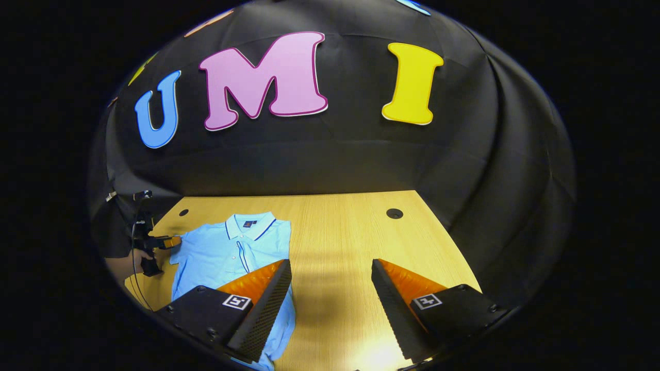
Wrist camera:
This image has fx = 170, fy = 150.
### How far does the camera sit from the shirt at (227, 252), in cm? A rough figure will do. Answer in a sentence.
The shirt at (227, 252) lies at roughly 36 centimetres from the camera.

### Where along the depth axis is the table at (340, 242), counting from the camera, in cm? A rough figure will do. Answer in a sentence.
The estimated depth of the table at (340, 242) from the camera is 40 centimetres.

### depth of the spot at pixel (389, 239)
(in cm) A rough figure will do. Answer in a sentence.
The camera sees the spot at pixel (389, 239) at a depth of 39 centimetres.

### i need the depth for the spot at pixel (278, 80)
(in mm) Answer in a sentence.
In this image, the depth of the spot at pixel (278, 80) is roughly 308 millimetres.

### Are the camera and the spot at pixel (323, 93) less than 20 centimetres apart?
no

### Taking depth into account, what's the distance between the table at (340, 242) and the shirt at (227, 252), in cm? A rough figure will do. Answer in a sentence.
Measured point to point, the table at (340, 242) and the shirt at (227, 252) are 31 centimetres apart.

